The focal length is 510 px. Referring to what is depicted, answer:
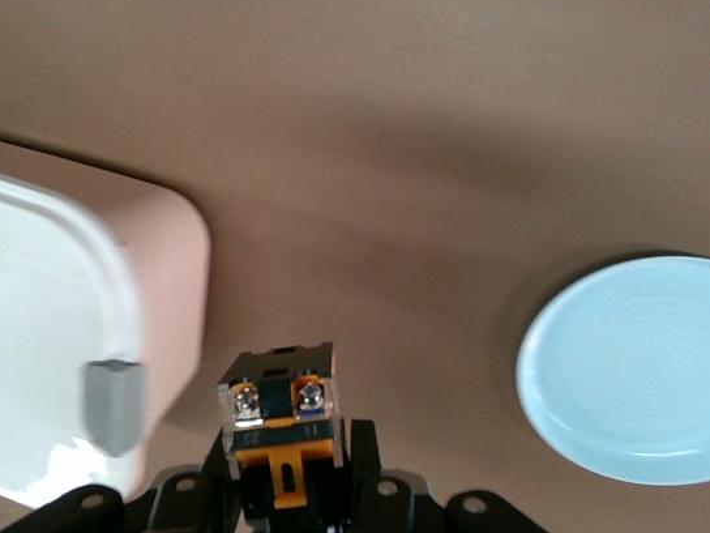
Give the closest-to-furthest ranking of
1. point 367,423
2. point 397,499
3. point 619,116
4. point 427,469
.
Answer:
point 397,499 < point 367,423 < point 619,116 < point 427,469

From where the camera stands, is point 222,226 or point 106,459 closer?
point 106,459

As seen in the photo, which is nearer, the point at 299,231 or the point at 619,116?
the point at 619,116

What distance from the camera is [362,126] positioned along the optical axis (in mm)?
357

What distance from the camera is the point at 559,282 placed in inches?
14.48

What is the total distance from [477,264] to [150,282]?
0.742 ft

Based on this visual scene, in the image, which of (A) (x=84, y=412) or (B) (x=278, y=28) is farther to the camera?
(B) (x=278, y=28)

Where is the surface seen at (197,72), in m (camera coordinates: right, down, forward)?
(-0.117, -0.144, 0.369)

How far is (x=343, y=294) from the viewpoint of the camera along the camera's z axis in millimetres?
408

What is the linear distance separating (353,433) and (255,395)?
35mm

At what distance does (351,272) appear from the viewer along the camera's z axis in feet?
1.31

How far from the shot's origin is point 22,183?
0.27 metres

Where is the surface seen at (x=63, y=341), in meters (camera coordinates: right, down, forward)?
(-0.168, 0.043, 0.283)

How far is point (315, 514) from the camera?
0.396ft

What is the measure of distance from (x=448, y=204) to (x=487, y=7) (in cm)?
12.8

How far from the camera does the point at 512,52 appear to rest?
12.64 inches

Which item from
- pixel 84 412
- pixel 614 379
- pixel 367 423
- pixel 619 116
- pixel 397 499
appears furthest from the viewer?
pixel 614 379

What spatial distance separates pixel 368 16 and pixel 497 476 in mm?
378

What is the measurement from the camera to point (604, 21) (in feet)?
1.00

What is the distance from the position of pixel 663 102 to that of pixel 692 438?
0.805 ft

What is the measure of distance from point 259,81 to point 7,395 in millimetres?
269

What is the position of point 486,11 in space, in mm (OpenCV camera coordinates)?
(82, -159, 316)

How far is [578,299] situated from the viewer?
363mm
